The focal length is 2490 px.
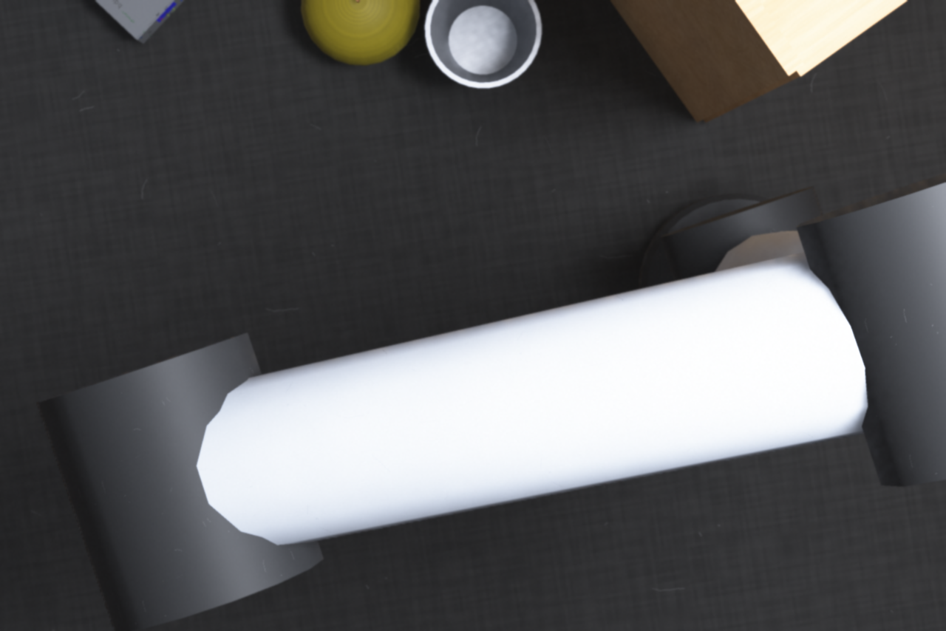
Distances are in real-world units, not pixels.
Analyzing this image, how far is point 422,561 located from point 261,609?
11.5cm

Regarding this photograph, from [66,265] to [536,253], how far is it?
32.0 cm

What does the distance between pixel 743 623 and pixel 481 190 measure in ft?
1.135

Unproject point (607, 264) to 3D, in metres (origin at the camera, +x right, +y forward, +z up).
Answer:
(0.092, 1.695, 0.034)

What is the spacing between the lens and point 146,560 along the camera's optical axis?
1058 mm

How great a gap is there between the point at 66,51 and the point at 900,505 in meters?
0.645

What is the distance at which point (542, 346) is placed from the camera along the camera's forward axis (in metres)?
1.002

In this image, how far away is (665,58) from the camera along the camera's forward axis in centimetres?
161.7

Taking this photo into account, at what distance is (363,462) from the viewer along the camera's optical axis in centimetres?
102.7

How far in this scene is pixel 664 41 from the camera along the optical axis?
1561 mm

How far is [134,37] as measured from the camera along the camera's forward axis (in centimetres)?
165.8

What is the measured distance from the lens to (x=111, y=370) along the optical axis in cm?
169.8

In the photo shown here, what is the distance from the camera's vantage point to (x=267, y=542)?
41.95 inches

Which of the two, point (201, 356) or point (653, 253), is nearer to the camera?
point (201, 356)

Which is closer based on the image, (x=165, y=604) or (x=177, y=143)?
(x=165, y=604)

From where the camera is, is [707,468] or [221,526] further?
[707,468]

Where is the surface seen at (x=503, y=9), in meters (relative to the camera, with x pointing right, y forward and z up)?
(0.021, 1.676, 0.206)

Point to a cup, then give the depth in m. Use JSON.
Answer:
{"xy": [483, 39], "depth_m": 1.686}
